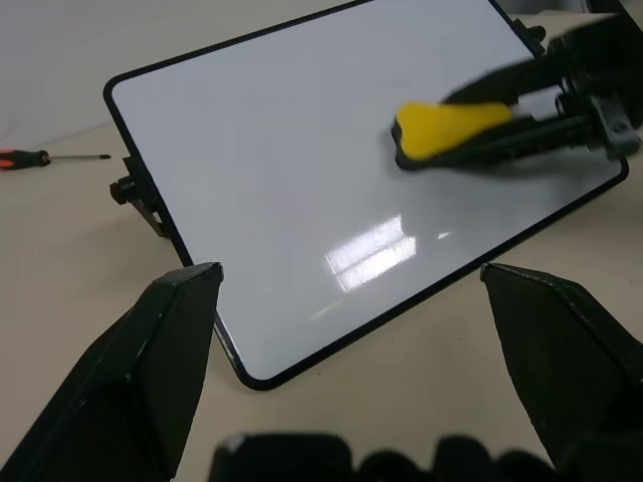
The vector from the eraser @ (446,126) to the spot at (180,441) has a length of 8.1 in.
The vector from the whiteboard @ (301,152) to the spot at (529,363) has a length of 7.0 in.
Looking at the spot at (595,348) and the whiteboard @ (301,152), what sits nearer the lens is the spot at (595,348).
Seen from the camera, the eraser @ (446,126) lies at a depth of 8.8 in.
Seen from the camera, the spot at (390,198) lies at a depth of 9.1 in.
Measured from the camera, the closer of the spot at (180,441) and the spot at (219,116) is the spot at (180,441).
